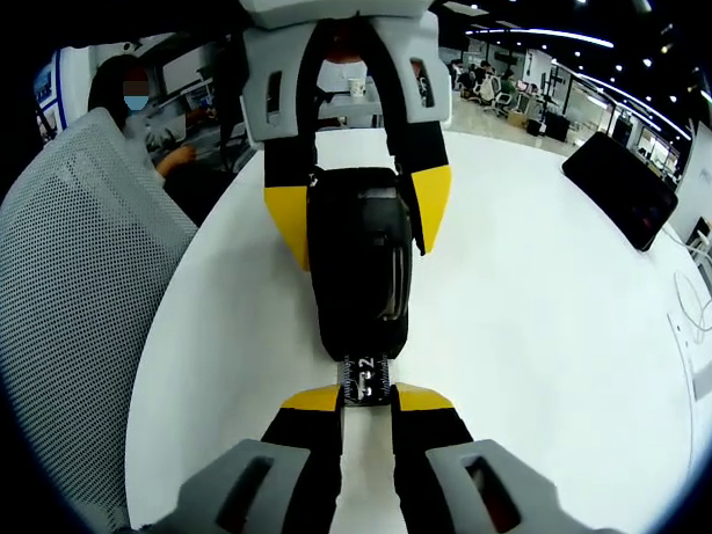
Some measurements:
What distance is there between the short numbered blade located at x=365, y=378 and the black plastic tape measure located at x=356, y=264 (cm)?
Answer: It's about 6.3 centimeters.
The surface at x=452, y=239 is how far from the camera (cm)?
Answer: Around 19.8 centimeters.
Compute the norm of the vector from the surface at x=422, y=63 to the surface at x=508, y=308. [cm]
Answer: Close to 16.2 centimeters.
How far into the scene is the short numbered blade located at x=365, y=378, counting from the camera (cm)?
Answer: Approximately 11.8 centimeters.
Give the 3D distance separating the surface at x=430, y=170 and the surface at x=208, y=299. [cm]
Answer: Somewhere around 17.7 centimeters.
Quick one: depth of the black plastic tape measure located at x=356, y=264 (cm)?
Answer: Approximately 9.3 centimeters.
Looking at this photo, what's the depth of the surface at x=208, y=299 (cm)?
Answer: Maybe 16.7 centimeters.
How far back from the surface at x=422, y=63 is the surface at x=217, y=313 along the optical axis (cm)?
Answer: Around 7.4 centimeters deeper.
